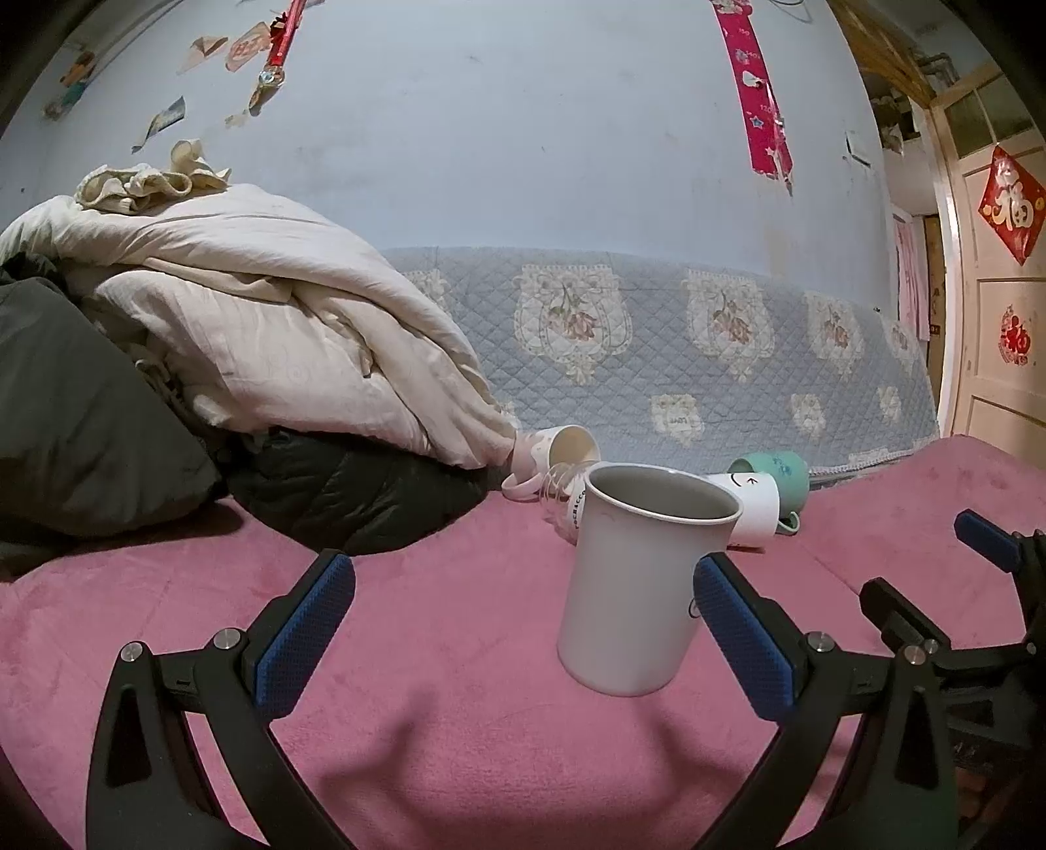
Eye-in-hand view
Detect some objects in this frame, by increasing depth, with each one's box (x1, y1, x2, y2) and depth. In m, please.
1. white cup: [558, 463, 741, 696], 0.165 m
2. beige blanket: [0, 168, 515, 468], 0.289 m
3. black jacket: [226, 428, 488, 554], 0.307 m
4. white cup: [701, 473, 780, 547], 0.332 m
5. green mug: [727, 451, 809, 535], 0.417 m
6. white mug: [501, 425, 600, 501], 0.452 m

